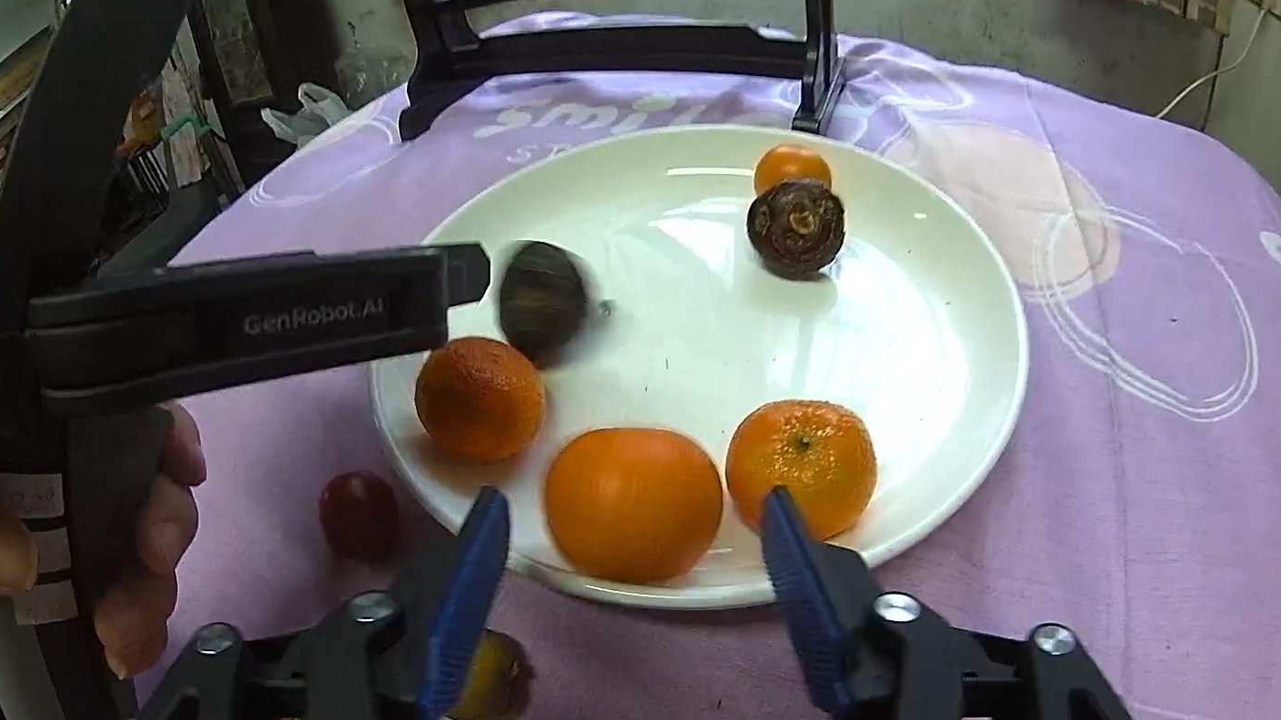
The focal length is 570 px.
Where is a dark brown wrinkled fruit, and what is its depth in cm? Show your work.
Location: (794, 225)
Endpoints: (773, 187), (824, 266)
Apparent size = sqrt((824 - 773)^2 + (266 - 187)^2) = 94 px
True size: about 4.0 cm
Distance = focal length * true size / apparent size = 570 * 4.0 / 94 = 24.3 cm
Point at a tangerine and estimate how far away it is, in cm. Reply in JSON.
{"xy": [478, 395], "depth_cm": 17.1}
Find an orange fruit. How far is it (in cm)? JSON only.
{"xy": [815, 449], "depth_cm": 14.1}
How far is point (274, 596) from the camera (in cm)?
16.9
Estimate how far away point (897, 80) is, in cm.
37.6
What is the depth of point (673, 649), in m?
0.148
